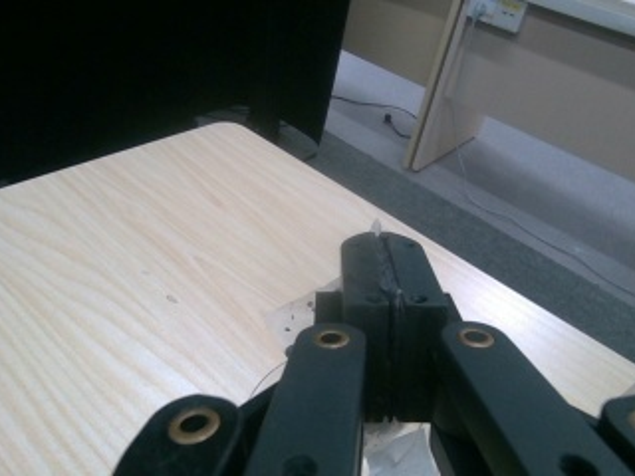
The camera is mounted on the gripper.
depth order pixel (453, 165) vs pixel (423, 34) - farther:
pixel (453, 165)
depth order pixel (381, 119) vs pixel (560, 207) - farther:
pixel (381, 119)
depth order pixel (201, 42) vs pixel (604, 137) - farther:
pixel (604, 137)
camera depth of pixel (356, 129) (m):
1.93
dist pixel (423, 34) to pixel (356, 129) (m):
0.57
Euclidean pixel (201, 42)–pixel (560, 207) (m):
1.48
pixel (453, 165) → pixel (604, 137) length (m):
0.64
